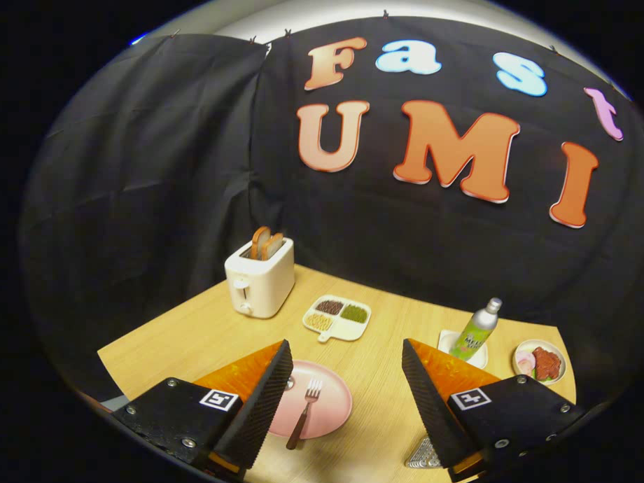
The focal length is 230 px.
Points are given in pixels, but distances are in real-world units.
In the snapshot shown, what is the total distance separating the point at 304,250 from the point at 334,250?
0.180m

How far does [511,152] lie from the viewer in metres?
0.492

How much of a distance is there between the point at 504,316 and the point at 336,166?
0.970 metres

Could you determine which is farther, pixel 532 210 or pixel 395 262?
pixel 395 262

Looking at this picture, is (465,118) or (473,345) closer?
(473,345)

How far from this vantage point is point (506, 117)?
45.2cm

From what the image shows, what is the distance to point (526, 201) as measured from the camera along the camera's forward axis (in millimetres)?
512

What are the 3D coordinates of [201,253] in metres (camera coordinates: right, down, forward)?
(-0.573, 0.060, 0.985)

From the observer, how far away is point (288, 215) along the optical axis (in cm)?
109.7

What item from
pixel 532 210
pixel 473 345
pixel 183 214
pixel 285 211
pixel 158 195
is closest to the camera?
pixel 473 345

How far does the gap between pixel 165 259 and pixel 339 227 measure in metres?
0.804

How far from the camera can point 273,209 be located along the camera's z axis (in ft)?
3.630

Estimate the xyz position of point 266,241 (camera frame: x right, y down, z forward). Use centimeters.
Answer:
(-14.8, -0.2, 59.6)

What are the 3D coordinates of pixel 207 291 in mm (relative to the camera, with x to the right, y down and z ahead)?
(-383, 182, 677)

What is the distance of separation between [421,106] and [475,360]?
2.992ft

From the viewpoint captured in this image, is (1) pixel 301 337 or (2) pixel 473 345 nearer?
(2) pixel 473 345

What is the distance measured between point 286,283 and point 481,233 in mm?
660

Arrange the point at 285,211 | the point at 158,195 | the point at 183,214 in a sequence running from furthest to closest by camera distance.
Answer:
1. the point at 285,211
2. the point at 183,214
3. the point at 158,195

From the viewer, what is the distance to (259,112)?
930mm

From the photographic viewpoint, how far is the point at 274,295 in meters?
0.569

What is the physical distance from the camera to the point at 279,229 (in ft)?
3.780

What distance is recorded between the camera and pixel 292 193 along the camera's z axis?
1042mm

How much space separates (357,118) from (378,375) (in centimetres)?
93.5
